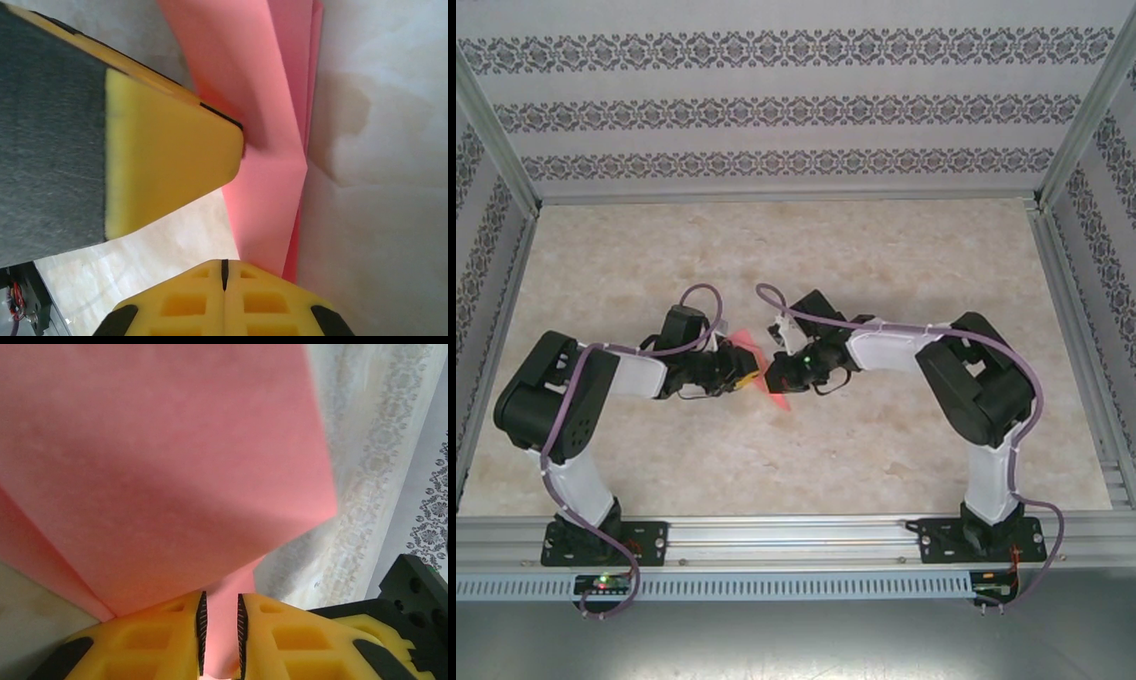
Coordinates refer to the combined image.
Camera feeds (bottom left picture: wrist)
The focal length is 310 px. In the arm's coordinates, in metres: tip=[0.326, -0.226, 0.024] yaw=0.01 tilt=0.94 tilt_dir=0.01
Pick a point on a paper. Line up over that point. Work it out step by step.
Paper: at (154, 452)
Going straight down, the gripper lands at: (209, 599)
Gap right in the picture ≈ -0.016 m
Gap up in the picture ≈ 0.053 m
Picture right, in the arm's axes = (cos(yaw), sin(yaw)) = (cos(0.01), sin(0.01)) = (1.000, 0.010)
Picture up, in the arm's axes = (-sin(yaw), cos(yaw)) = (-0.010, 1.000)
Move = gap right * picture right + gap up * picture up = -0.016 * (1.000, 0.010) + 0.053 * (-0.010, 1.000) = (-0.017, 0.053) m
New position = tip + move = (0.326, -0.226) + (-0.017, 0.053) = (0.309, -0.173) m
Distance to move = sqrt((-0.017)^2 + 0.053^2) = 0.056 m
Lined up before the move (within 0.02 m)? 0.056 >= 0.02, so no
